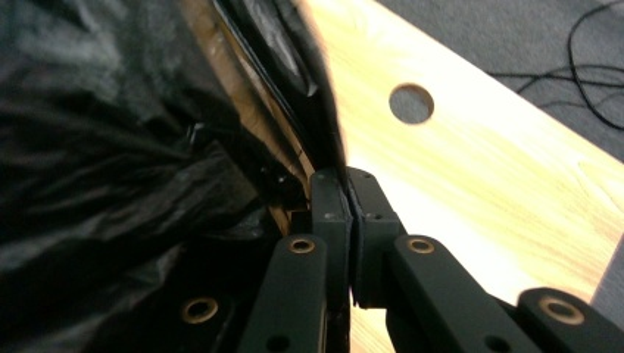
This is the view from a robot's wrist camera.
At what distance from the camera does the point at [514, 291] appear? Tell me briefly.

The point at [514, 291] lies at roughly 0.305 metres from the camera.

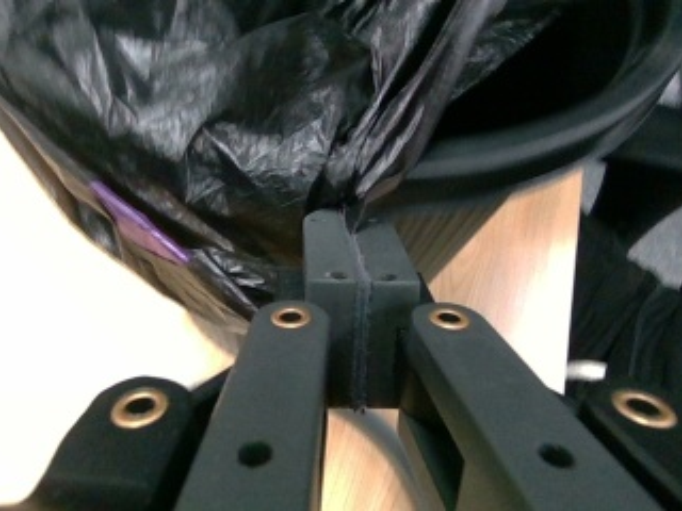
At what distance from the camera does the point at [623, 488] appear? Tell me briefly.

The point at [623, 488] lies at roughly 0.049 metres from the camera.

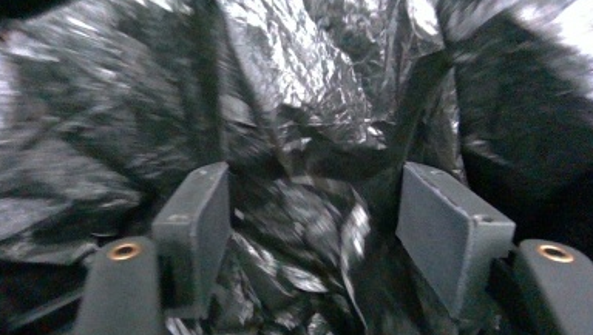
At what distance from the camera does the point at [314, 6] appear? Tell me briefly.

The point at [314, 6] lies at roughly 0.125 metres from the camera.

